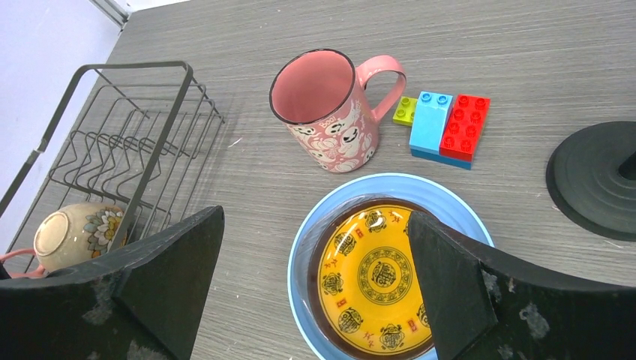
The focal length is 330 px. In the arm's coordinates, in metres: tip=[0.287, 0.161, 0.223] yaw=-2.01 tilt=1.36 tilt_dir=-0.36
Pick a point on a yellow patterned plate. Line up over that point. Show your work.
Yellow patterned plate: at (365, 295)
Spot straight below the gripper: (391, 281)
Error right in the picture ≈ -0.027 m
Error up in the picture ≈ -0.011 m
Picture right, in the arm's axes = (cos(yaw), sin(yaw)) = (cos(-2.01), sin(-2.01)) = (-0.425, -0.905)
Picture up, in the arm's axes = (-sin(yaw), cos(yaw)) = (0.905, -0.425)
Move = error right × picture right + error up × picture up = -0.027 × (-0.425, -0.905) + (-0.011) × (0.905, -0.425) = (0.002, 0.029) m
Goal = tip + move = (0.287, 0.161) + (0.002, 0.029) = (0.289, 0.190) m
Distance to move = √(0.002² + 0.029²) = 0.029 m
Lined up before the move (within 0.02 m)? 0.029 ≥ 0.02, so no
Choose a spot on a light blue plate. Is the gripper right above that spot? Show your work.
Light blue plate: at (405, 187)
Spot straight below the gripper: (391, 281)
Error right in the picture ≈ 0.025 m
Error up in the picture ≈ 0.090 m
Picture right, in the arm's axes = (cos(yaw), sin(yaw)) = (cos(-2.01), sin(-2.01)) = (-0.425, -0.905)
Picture up, in the arm's axes = (-sin(yaw), cos(yaw)) = (0.905, -0.425)
Move = error right × picture right + error up × picture up = 0.025 × (-0.425, -0.905) + 0.090 × (0.905, -0.425) = (0.071, -0.061) m
Goal = tip + move = (0.287, 0.161) + (0.071, -0.061) = (0.358, 0.100) m
Distance to move = √(0.071² + (-0.061)²) = 0.094 m
Lined up (within 0.02 m)? 0.094 ≥ 0.02, so no
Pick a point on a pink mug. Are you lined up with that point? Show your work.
Pink mug: at (319, 103)
Spot straight below the gripper: (391, 281)
Error right in the picture ≈ -0.053 m
Error up in the picture ≈ 0.191 m
Picture right, in the arm's axes = (cos(yaw), sin(yaw)) = (cos(-2.01), sin(-2.01)) = (-0.425, -0.905)
Picture up, in the arm's axes = (-sin(yaw), cos(yaw)) = (0.905, -0.425)
Move = error right × picture right + error up × picture up = -0.053 × (-0.425, -0.905) + 0.191 × (0.905, -0.425) = (0.195, -0.033) m
Goal = tip + move = (0.287, 0.161) + (0.195, -0.033) = (0.482, 0.128) m
Distance to move = √(0.195² + (-0.033)²) = 0.198 m
Lined up (within 0.02 m)? 0.198 ≥ 0.02, so no
